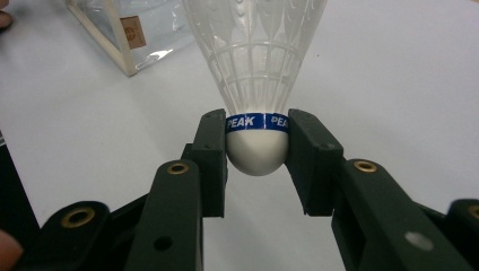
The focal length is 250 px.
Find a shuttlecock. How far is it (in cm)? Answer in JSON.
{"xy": [257, 79], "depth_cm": 9.7}
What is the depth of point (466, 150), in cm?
19.2
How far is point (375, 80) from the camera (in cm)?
23.9
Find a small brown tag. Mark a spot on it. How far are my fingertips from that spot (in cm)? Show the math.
Where the fingertips would meet: at (258, 149), depth ≈ 11.2 cm
Small brown tag: at (132, 32), depth ≈ 24.0 cm
Forward = object depth - fingertip depth = 24.0 - 11.2 = 12.8 cm
Right of the fingertips ≈ -11.3 cm
Down from the fingertips ≈ -10.8 cm
Total distance = sqrt(forward^2 + right^2 + down^2) = sqrt(12.8^2 + (-11.3)^2 + (-10.8)^2) = 20.2 cm
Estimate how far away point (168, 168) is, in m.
0.073
